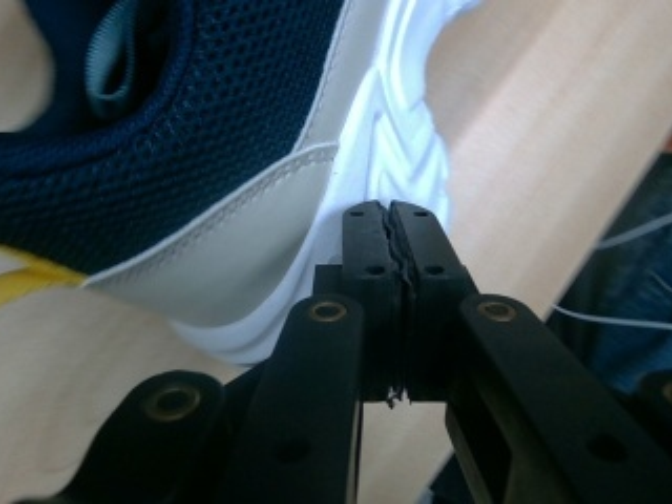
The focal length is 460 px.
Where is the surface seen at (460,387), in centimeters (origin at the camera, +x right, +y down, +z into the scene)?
(2.2, 2.4, 8.1)

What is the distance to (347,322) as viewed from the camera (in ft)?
0.248

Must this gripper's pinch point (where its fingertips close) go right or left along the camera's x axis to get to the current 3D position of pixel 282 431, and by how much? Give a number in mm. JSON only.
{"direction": "left", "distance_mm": 20}

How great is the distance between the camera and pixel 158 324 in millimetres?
171

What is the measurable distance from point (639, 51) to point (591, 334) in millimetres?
174

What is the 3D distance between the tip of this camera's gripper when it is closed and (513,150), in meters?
0.117

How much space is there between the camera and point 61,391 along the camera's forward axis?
0.165m

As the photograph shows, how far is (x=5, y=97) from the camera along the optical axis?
159 millimetres

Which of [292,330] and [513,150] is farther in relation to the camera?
[513,150]

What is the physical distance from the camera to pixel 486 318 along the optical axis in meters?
0.075

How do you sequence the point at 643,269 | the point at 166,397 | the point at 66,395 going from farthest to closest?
the point at 643,269
the point at 66,395
the point at 166,397

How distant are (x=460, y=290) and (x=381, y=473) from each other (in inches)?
5.33

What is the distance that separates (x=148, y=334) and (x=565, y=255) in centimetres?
18.0

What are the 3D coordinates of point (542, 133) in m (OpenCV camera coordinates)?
(0.092, -0.053, 0.199)

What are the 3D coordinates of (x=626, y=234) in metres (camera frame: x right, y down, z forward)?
(0.193, -0.012, 0.294)

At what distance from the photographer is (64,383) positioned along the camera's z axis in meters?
0.165

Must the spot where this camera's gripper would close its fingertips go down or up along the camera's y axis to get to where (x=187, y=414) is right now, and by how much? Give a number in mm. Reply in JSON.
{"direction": "down", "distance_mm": 19}

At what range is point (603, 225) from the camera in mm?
207

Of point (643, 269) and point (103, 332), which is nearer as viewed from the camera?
point (103, 332)

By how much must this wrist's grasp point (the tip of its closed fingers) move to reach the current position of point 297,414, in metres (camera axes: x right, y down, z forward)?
(-0.019, 0.018, -0.054)

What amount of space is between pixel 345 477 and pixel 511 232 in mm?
171

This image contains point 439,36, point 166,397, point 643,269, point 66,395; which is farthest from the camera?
point 643,269

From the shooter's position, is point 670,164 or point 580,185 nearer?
point 580,185

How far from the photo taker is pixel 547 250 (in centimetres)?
20.2

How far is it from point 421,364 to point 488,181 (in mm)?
129

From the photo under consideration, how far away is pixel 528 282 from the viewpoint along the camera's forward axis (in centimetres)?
20.0
